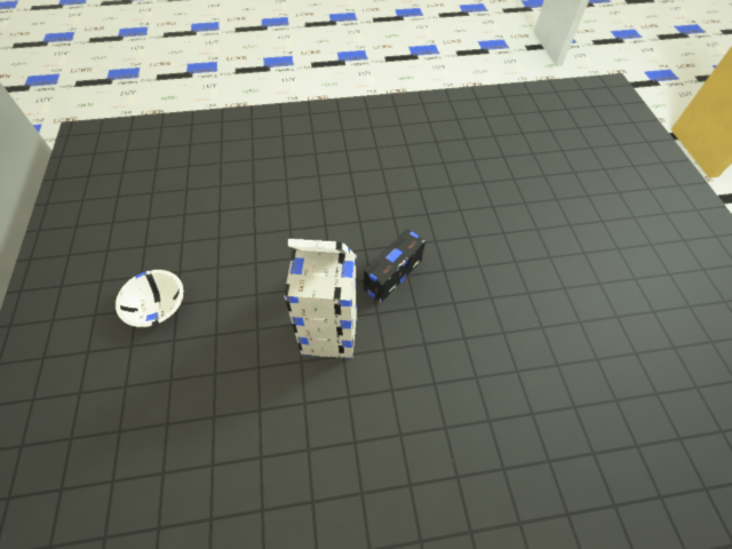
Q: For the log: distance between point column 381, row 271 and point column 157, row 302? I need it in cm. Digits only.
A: 31.3
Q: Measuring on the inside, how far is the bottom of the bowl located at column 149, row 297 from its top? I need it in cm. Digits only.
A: 2.3
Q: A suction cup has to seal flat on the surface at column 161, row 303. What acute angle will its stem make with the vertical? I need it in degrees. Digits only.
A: 0
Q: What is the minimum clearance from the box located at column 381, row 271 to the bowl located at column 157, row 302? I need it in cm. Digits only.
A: 24.2
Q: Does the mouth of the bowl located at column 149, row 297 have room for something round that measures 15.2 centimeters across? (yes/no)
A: no
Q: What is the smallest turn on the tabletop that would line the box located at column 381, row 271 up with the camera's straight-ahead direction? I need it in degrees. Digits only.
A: 40
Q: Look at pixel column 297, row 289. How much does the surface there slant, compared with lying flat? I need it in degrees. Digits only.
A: 1
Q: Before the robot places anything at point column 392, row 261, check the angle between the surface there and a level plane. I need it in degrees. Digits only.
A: 0
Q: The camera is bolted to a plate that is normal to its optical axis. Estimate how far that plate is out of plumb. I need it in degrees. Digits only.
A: 57
